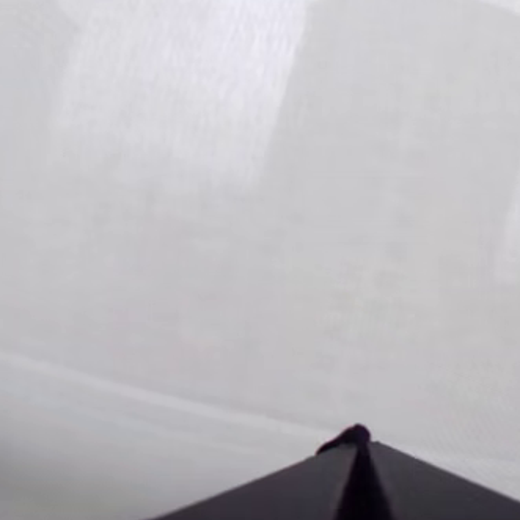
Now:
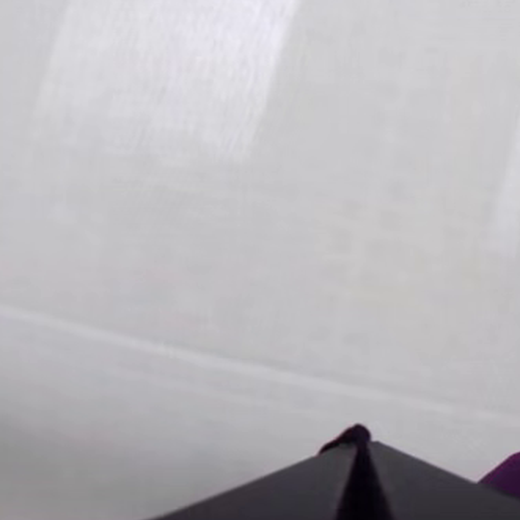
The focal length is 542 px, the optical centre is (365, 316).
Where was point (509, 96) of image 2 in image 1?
[516, 126]
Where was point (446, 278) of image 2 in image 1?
[452, 309]
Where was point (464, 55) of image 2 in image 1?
[471, 85]
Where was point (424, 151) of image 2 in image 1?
[431, 182]
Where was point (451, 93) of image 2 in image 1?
[458, 123]
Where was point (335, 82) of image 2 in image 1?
[342, 112]
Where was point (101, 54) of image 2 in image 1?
[107, 81]
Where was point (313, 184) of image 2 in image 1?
[320, 216]
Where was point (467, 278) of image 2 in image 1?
[473, 309]
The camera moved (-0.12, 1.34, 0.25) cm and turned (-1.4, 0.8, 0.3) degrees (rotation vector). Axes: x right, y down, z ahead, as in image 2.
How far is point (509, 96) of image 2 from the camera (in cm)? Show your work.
Match in image 1: (516, 126)
Lens distortion: too large to triangulate
Depth ≈ 40.0 cm
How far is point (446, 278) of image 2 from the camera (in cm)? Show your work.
Match in image 1: (452, 309)
Lens distortion: small
With the camera's turn undone = (452, 309) rotated by (1.4, -0.8, -0.3) degrees = (444, 295)
Shift in y = 295 − 278 = 17 px
Pixels from centre = 295 − 316 = -21 px
Depth = (focal length × move down − pixels from centre × move ahead) ÷ shift = (542 × 1.34 − (-21) × 0.25) ÷ 17 = (726.28 − (-5.25)) ÷ 17 = 731.53 ÷ 17 = 43.0 cm
